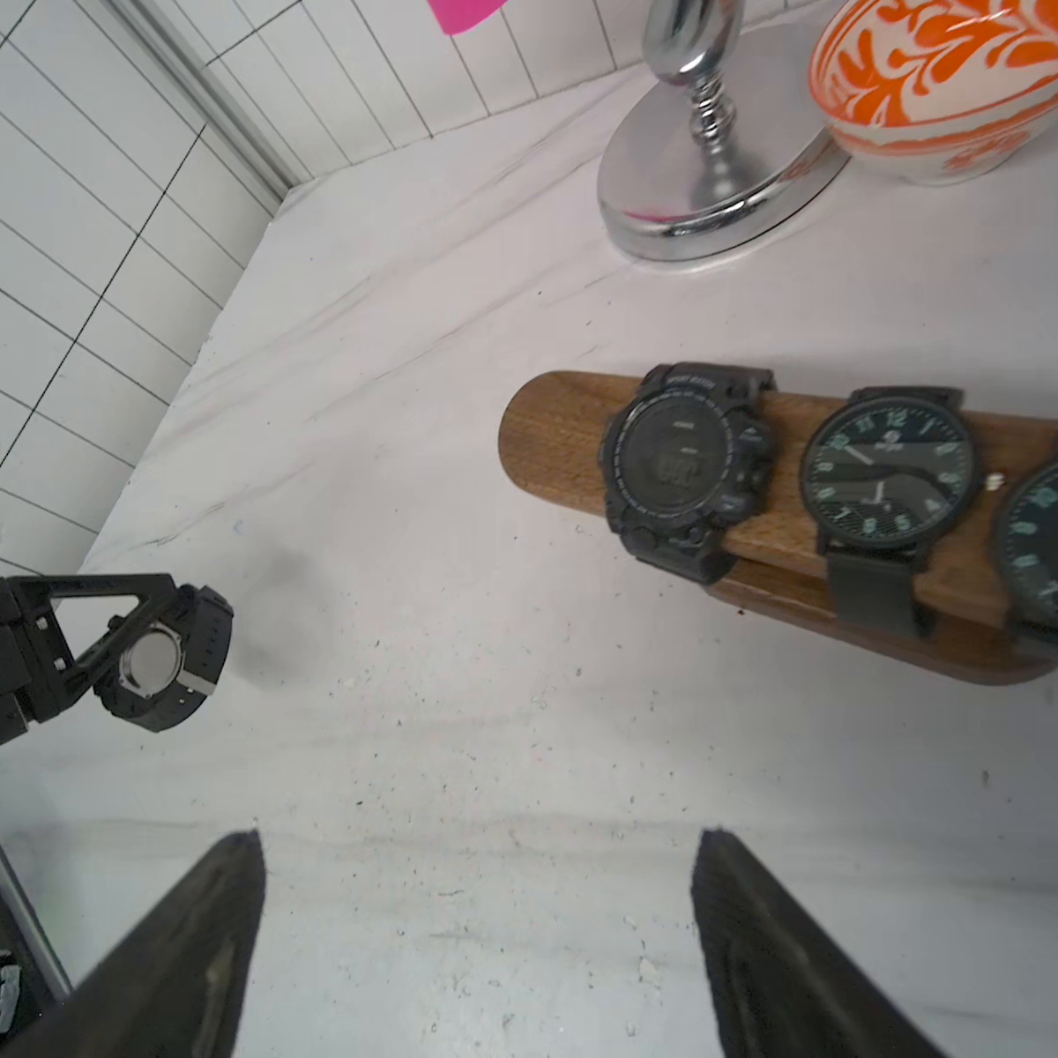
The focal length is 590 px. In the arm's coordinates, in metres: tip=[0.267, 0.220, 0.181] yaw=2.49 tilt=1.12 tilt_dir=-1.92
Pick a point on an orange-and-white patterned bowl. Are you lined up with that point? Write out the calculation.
Orange-and-white patterned bowl: at (943, 82)
Where the gripper would land if lowered vertically: (719, 910)
Gap right in the picture: about 0.175 m
Gap up in the picture: about 0.312 m
Picture right, in the arm's axes = (cos(yaw), sin(yaw)) = (cos(2.49), sin(2.49)) = (-0.795, 0.606)
Picture up, in the arm's axes = (-sin(yaw), cos(yaw)) = (-0.606, -0.795)
Move = gap right * picture right + gap up * picture up = 0.175 * (-0.795, 0.606) + 0.312 * (-0.606, -0.795) = (-0.328, -0.142) m
New position = tip + move = (0.267, 0.220) + (-0.328, -0.142) = (-0.061, 0.078) m
Distance to move = sqrt((-0.328)^2 + (-0.142)^2) = 0.357 m
Lined up (within 0.02 m)? 0.357 >= 0.02, so no
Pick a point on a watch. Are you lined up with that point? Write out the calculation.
Watch: at (690, 443)
Where the gripper would land if lowered vertically: (719, 910)
Gap right in the picture: about 0.037 m, ignoring height (the point only appears left of the landing spot because of the viewpoint)
Gap up in the picture: about 0.115 m
Picture right, in the arm's axes = (cos(yaw), sin(yaw)) = (cos(2.49), sin(2.49)) = (-0.795, 0.606)
Picture up, in the arm's axes = (-sin(yaw), cos(yaw)) = (-0.606, -0.795)
Move = gap right * picture right + gap up * picture up = 0.037 * (-0.795, 0.606) + 0.115 * (-0.606, -0.795) = (-0.099, -0.069) m
New position = tip + move = (0.267, 0.220) + (-0.099, -0.069) = (0.168, 0.151) m
Distance to move = sqrt((-0.099)^2 + (-0.069)^2) = 0.121 m
Lined up (within 0.02 m)? 0.121 >= 0.02, so no
